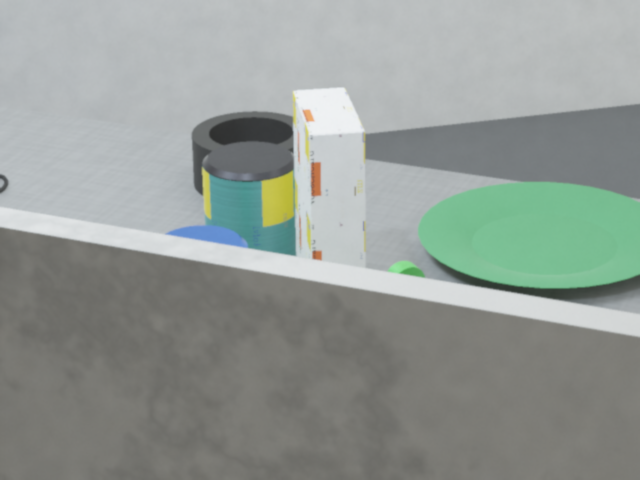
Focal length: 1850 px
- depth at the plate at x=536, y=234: 1.56 metres
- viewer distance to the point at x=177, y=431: 0.90 metres
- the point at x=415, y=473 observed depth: 0.85 metres
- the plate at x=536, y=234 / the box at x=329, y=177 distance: 0.31 metres
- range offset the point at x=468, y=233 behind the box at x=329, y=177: 0.25 metres
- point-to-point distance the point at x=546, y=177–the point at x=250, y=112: 2.16 metres
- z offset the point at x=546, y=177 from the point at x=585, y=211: 2.21 metres
